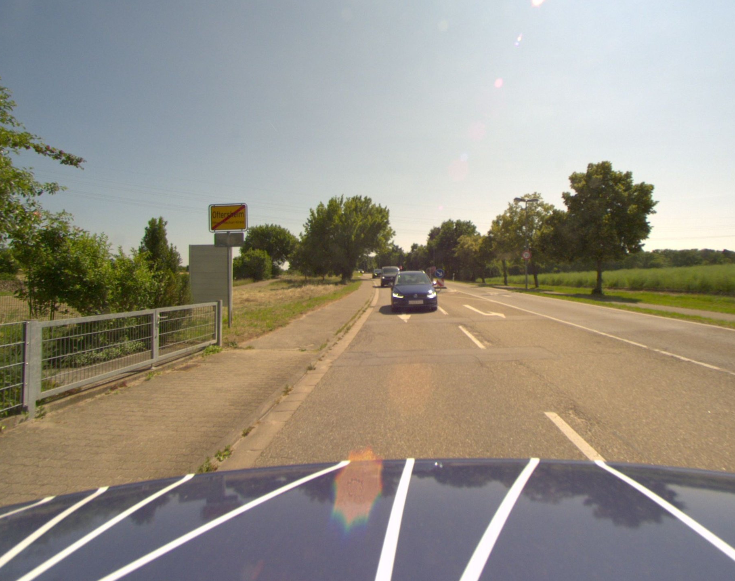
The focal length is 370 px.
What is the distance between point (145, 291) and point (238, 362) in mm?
2100

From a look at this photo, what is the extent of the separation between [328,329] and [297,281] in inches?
2184

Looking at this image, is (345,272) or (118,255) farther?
(345,272)

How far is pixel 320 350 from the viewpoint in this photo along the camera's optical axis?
8005 mm

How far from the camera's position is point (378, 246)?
182 ft

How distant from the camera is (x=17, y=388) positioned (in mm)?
4073

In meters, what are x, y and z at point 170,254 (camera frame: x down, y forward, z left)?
(-0.75, 8.05, 3.96)

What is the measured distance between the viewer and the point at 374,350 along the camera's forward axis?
7.99 m

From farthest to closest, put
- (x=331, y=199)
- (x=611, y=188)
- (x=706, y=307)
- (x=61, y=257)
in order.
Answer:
(x=331, y=199)
(x=611, y=188)
(x=706, y=307)
(x=61, y=257)

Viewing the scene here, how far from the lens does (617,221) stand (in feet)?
68.9

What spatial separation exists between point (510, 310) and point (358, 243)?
40.4m

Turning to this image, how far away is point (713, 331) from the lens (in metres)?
7.87

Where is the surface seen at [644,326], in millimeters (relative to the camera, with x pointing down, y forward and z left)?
(972, 9106, -7467)

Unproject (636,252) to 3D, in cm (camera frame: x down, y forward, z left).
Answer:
(-240, 2175, -1741)

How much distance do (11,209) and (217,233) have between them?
18.1ft

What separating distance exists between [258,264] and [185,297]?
6694 centimetres

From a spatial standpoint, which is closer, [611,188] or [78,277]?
[78,277]

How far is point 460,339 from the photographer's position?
871 centimetres

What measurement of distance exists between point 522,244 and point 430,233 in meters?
42.7

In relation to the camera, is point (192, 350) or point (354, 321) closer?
point (192, 350)

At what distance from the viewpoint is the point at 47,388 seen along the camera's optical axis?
4.78 metres

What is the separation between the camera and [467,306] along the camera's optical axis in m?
16.0

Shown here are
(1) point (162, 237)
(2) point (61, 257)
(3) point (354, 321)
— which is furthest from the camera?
(3) point (354, 321)
